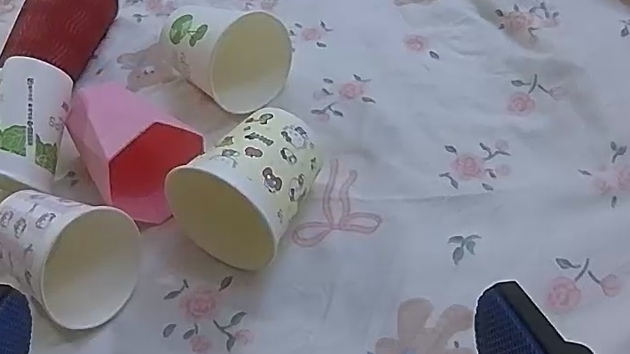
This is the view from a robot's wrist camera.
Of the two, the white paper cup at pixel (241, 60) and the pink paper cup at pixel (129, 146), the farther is the white paper cup.
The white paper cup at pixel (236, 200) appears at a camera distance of 26.4 cm.
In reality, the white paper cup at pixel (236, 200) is 5.8 cm wide.
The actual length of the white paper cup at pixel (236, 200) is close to 8.6 cm.
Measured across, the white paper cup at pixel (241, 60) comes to 8.2 cm.
